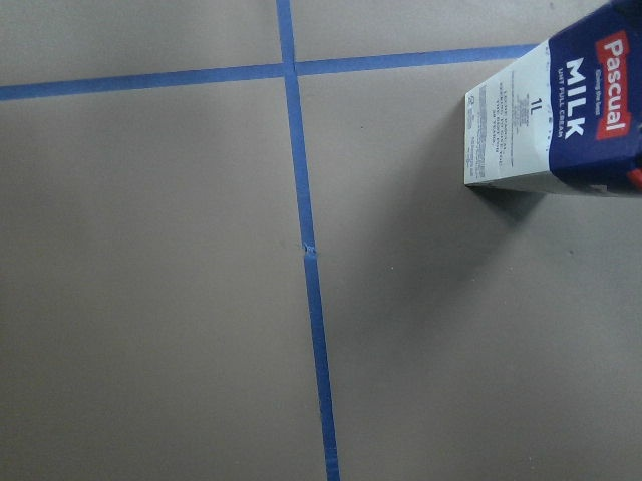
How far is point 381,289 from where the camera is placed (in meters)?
0.357

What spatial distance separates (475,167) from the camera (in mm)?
335

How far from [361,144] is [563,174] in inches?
5.88

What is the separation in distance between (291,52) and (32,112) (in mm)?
188

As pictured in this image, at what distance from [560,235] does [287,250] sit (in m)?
0.214

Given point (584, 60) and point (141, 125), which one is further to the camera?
point (141, 125)

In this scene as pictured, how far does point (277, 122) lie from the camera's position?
13.48 inches

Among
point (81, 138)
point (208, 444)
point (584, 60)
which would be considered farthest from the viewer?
point (208, 444)

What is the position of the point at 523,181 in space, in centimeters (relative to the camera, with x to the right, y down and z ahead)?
(12.2, -3.7, 28.3)

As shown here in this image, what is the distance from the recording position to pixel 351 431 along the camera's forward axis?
14.25 inches

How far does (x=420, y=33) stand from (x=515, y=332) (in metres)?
0.241

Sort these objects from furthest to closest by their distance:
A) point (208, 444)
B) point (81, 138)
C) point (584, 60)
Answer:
1. point (208, 444)
2. point (81, 138)
3. point (584, 60)

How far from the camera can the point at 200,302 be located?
1.133 ft

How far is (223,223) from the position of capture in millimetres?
343

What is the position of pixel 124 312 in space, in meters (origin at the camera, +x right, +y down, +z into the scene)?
(-0.144, 0.050, 0.341)

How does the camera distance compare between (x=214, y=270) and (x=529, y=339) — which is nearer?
(x=214, y=270)

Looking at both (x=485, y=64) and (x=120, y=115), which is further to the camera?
(x=485, y=64)

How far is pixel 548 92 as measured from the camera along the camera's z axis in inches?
9.76

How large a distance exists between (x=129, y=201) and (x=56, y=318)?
3.92 inches

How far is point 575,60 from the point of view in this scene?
230 millimetres

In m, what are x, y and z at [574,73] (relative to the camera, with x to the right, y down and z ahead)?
(0.125, -0.084, 0.231)

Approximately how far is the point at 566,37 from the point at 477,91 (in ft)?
0.324

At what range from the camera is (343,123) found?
0.347 m
